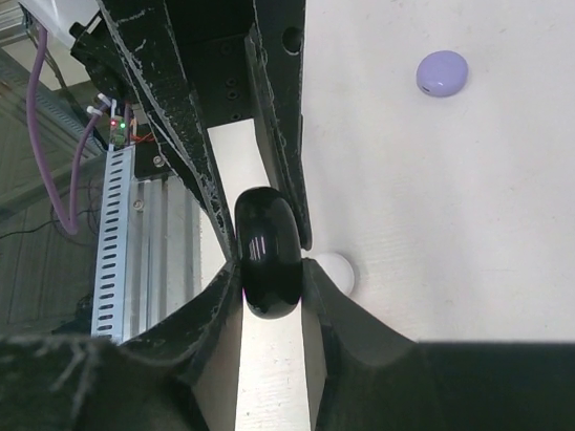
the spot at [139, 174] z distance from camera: 19 in
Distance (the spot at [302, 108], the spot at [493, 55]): 8 in
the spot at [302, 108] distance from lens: 18 in
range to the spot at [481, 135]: 16 in
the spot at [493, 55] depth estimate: 17 in
